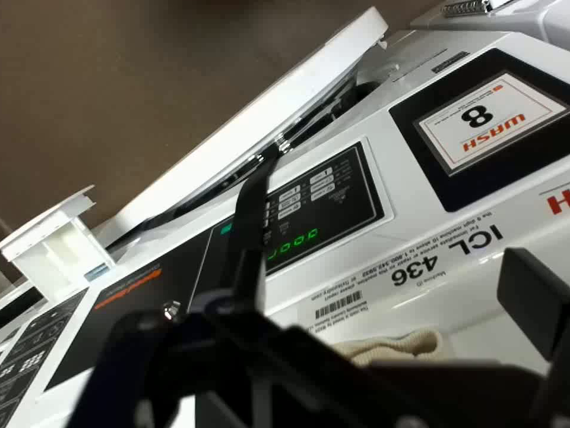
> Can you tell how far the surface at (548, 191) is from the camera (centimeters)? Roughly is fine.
23
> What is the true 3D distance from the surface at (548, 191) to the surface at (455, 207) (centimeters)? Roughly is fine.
5
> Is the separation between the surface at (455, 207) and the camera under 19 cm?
no
